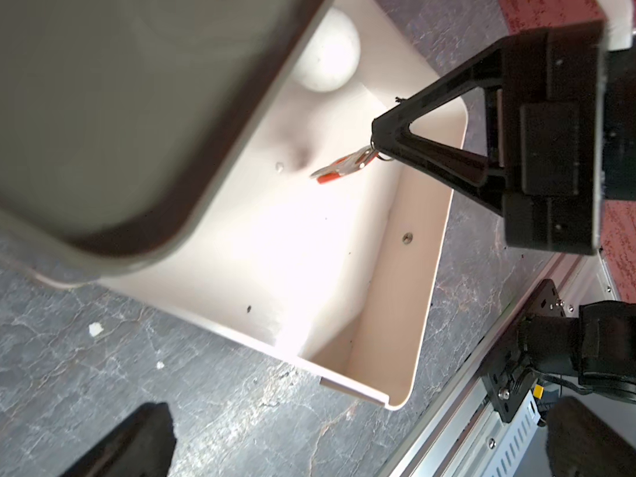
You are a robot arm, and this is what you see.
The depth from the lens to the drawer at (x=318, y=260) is 25.4 cm.
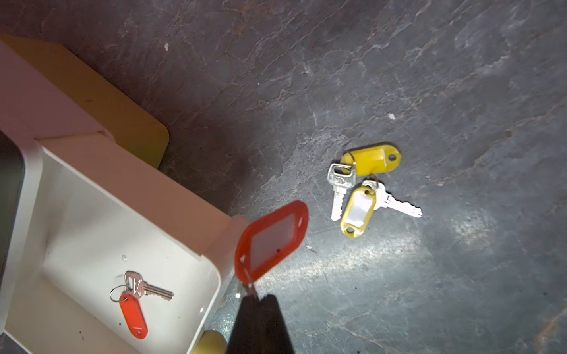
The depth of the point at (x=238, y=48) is 25.0 cm.
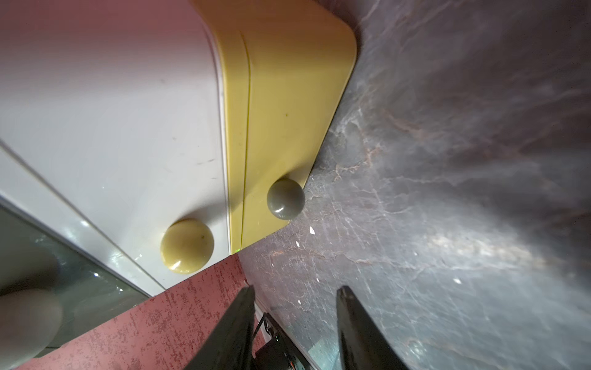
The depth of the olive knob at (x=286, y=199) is 14.5 cm.
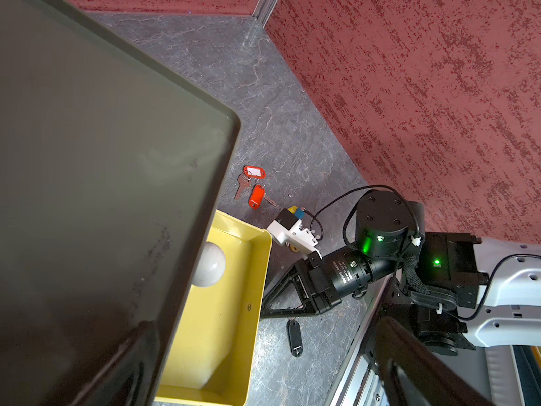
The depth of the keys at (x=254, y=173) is 43.9 cm.
